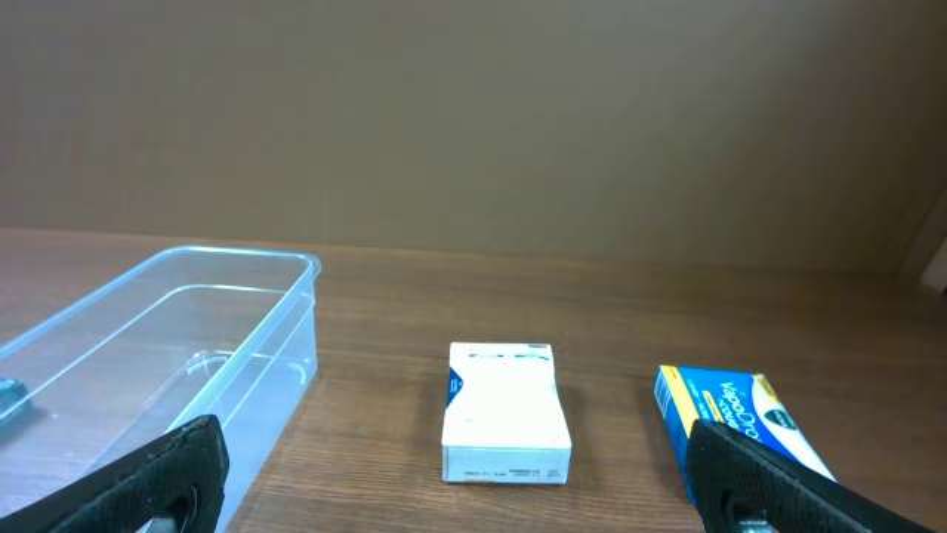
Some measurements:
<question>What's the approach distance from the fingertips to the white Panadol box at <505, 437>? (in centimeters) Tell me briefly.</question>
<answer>I'd say 15.2 centimetres.</answer>
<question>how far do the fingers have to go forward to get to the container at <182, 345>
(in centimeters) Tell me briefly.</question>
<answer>I'd say 25.8 centimetres.</answer>
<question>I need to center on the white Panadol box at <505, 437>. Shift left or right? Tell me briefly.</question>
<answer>From what I can see, right.</answer>
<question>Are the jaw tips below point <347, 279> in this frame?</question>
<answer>Yes.</answer>
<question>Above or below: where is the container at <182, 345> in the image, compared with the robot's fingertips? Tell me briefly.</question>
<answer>The container at <182, 345> appears above the robot's fingertips in the image.</answer>
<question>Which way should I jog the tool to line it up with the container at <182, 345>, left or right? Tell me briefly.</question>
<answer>Pretty sure it's left.</answer>
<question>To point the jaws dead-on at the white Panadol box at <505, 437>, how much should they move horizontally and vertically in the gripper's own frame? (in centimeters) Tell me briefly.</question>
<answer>You'd move 2.1 centimetres right and 14.7 centimetres down.</answer>
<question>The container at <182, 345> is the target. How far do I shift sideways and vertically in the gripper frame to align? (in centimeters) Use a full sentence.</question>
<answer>It's 23.9 centimetres left and 15.4 centimetres down in the gripper's frame.</answer>
